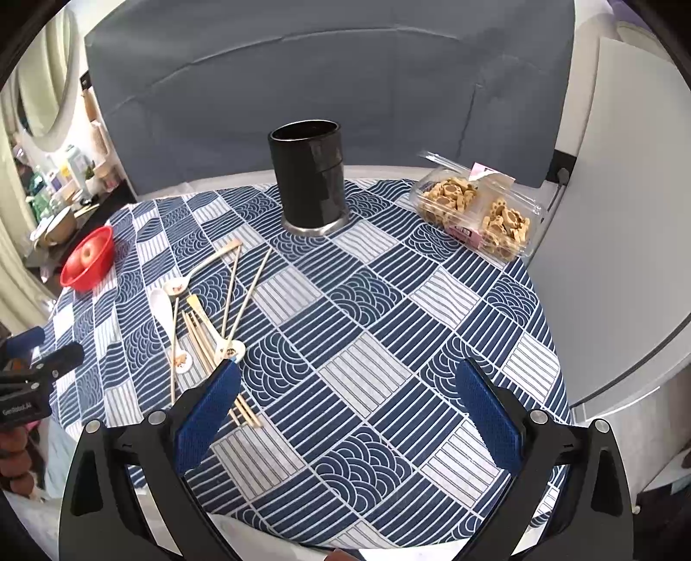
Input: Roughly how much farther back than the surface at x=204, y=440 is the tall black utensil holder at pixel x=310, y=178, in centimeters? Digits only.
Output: 27.3
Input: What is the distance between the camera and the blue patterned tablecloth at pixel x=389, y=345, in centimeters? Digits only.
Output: 29.4
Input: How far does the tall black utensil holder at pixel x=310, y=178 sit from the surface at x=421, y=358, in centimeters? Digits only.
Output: 27.3
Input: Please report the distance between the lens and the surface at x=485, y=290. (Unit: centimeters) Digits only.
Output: 33.4
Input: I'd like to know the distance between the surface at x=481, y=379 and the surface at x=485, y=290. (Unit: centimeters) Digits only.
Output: 28.7
